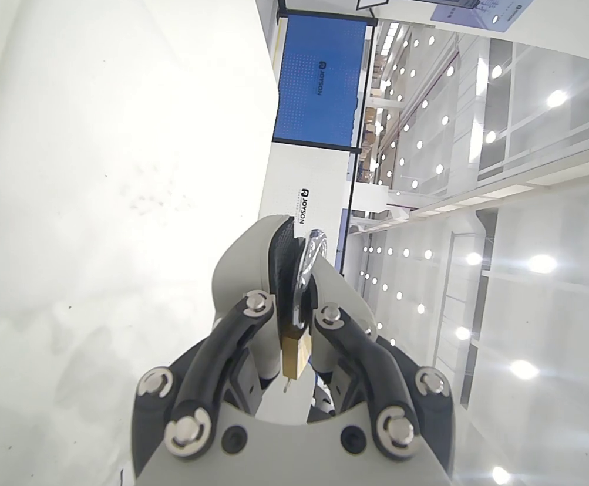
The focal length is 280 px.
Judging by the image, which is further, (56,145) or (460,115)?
(460,115)

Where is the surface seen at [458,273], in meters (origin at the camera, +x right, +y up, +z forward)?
(5.010, -0.925, 8.375)

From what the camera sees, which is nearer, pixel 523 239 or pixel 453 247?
pixel 523 239

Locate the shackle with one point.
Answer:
(308, 255)

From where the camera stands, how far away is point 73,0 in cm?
13.4

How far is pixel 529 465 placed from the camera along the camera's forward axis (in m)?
5.88

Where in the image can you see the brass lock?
[294, 353]

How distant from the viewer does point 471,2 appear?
6.692ft

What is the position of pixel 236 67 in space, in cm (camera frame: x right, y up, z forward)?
(-7.8, 23.6, 37.3)

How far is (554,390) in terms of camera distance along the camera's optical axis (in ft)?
18.85

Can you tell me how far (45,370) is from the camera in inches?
6.57

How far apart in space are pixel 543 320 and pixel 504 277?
1355 millimetres

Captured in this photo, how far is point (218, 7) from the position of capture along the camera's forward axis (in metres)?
0.29

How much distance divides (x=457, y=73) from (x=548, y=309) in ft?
21.31

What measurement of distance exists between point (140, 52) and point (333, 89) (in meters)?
3.37

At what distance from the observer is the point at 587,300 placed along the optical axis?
17.597ft

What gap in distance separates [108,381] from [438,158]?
911.3cm

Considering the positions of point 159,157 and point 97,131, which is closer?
point 97,131

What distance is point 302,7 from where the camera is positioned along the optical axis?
3129 millimetres
